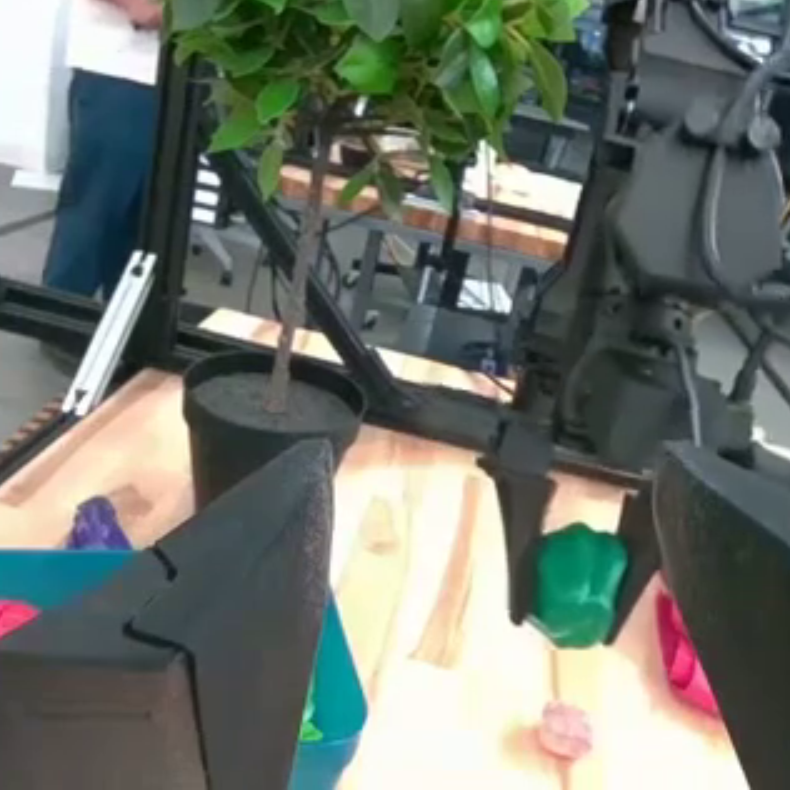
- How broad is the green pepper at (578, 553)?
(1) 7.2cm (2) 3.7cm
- 2
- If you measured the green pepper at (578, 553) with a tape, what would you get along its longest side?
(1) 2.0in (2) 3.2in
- 1
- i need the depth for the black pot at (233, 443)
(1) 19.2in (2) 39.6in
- 1
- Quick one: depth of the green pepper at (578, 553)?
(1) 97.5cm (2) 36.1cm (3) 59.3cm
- 2
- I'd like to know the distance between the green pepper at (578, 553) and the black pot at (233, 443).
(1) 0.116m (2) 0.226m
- 2
